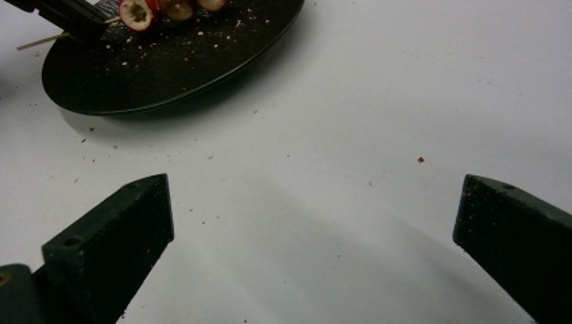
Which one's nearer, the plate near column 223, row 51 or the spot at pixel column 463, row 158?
The spot at pixel column 463, row 158.
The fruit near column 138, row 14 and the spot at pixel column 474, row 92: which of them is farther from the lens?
The fruit near column 138, row 14.
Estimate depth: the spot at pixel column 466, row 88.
15.5 cm.
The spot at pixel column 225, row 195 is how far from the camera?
14.8 cm.
